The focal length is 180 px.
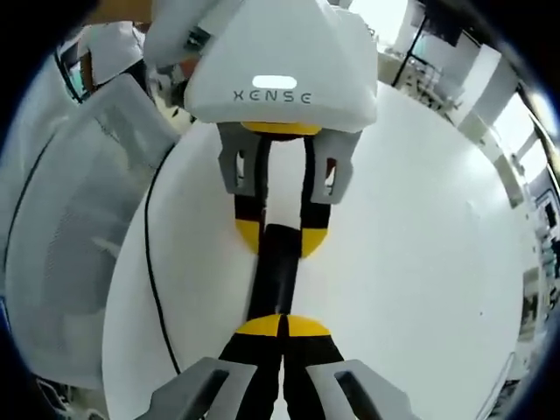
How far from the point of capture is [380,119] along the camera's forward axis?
0.303 meters

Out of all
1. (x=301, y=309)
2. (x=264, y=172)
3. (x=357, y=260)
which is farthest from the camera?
(x=357, y=260)

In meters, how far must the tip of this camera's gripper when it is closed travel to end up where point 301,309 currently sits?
0.047

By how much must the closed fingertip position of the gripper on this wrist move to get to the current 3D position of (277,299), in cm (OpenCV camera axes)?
(-1.4, 1.1, 2.7)

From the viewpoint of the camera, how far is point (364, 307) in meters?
0.169

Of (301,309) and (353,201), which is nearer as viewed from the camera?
(301,309)

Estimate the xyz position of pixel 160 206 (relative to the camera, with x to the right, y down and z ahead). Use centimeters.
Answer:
(-15.2, -2.4, 19.6)

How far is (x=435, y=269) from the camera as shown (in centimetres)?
18.8

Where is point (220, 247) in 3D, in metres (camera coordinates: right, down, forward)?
(-0.064, 0.023, 0.184)

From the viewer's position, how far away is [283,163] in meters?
0.230

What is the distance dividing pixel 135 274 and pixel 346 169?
239mm

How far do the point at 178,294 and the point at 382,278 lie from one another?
0.223 meters

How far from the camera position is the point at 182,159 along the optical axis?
0.740ft

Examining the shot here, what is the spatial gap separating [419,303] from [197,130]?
40.9 centimetres

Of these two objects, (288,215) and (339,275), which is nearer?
(339,275)

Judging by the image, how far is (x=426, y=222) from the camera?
0.215 meters

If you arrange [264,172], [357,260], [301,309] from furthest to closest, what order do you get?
[357,260] > [301,309] > [264,172]

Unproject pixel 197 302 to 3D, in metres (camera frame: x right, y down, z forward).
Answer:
(-0.084, 0.078, 0.160)

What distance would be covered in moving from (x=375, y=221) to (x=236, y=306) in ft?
0.608

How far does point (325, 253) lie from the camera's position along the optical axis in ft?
0.620

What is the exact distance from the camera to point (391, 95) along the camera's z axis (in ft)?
1.233

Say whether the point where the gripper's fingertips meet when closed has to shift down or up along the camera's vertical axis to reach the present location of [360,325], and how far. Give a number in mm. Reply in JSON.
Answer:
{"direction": "down", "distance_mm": 51}

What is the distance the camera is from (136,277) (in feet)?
0.524

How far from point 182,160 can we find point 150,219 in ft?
0.311

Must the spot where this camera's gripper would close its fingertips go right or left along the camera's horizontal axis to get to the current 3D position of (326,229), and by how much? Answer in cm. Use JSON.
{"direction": "right", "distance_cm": 2.5}

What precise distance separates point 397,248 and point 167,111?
1440 millimetres
